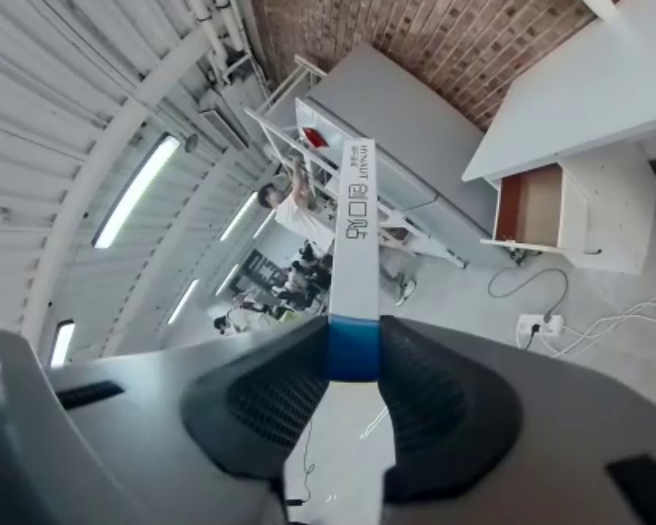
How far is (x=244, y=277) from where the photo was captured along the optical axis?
5156 mm

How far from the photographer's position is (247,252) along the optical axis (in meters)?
5.096

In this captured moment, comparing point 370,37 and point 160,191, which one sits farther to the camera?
point 160,191

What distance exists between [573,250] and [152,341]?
281.19 inches

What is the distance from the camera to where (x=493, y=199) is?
3.674 feet

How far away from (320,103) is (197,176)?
10.048 ft

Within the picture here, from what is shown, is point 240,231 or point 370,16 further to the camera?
point 240,231

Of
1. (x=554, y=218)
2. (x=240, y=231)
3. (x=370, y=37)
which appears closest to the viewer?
(x=554, y=218)

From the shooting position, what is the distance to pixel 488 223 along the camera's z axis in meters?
1.129

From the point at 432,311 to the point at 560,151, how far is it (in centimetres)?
170.8

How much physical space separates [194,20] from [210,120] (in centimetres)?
106.5

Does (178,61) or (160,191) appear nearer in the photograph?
(178,61)

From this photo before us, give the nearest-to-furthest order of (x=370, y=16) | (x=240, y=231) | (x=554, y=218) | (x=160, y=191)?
(x=554, y=218), (x=370, y=16), (x=160, y=191), (x=240, y=231)

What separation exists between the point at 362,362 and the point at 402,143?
1187 mm

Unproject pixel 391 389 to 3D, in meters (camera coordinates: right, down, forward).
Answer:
(0.024, 0.051, 0.092)

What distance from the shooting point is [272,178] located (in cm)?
477.0

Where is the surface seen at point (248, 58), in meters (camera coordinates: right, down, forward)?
(-0.803, -1.830, 1.711)

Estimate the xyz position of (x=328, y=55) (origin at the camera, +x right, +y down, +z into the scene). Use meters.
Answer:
(-0.031, -1.488, 1.359)

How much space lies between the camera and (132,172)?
2.145 metres

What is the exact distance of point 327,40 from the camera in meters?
1.216

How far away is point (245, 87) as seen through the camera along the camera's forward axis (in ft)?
6.890

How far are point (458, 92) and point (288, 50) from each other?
5.008 feet

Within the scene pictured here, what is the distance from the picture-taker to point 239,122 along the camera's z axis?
262.7 cm
